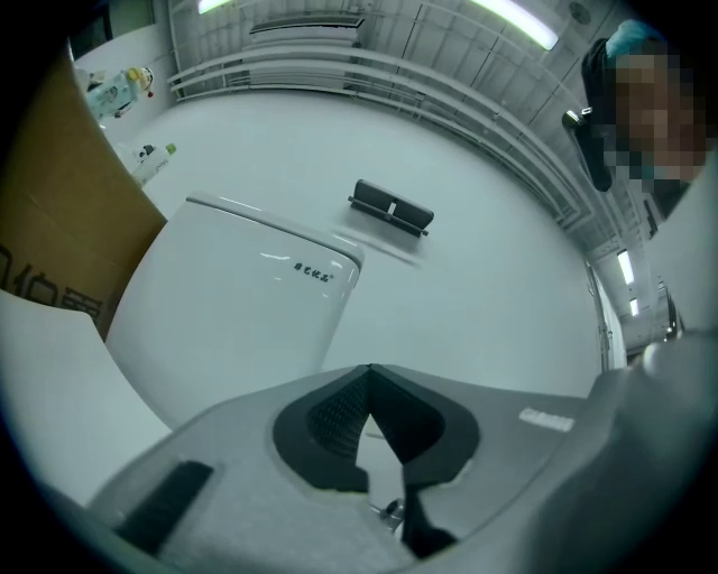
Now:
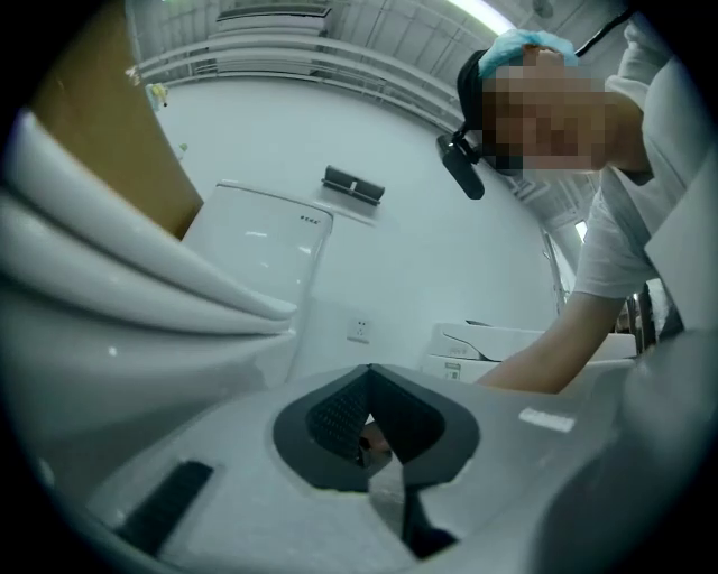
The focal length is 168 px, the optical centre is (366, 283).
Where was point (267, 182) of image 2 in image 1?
[279, 199]
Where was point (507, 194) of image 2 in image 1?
[551, 223]
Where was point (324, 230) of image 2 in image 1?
[344, 295]
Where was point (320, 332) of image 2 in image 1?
hidden
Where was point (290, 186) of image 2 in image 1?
[307, 206]
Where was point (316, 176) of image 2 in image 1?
[344, 195]
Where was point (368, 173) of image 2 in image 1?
[408, 194]
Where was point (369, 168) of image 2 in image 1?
[409, 190]
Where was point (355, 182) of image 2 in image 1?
[394, 203]
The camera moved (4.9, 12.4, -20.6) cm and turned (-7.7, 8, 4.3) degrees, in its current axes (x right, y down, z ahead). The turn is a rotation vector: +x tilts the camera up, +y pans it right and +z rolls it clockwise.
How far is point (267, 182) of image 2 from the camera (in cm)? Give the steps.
Same point in image 1: (279, 199)
Lens distortion: too large to triangulate
Depth by eye ≈ 65.4 cm
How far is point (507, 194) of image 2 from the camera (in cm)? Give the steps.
Same point in image 1: (551, 223)
Lens distortion: too large to triangulate
Depth by eye ≈ 160.2 cm
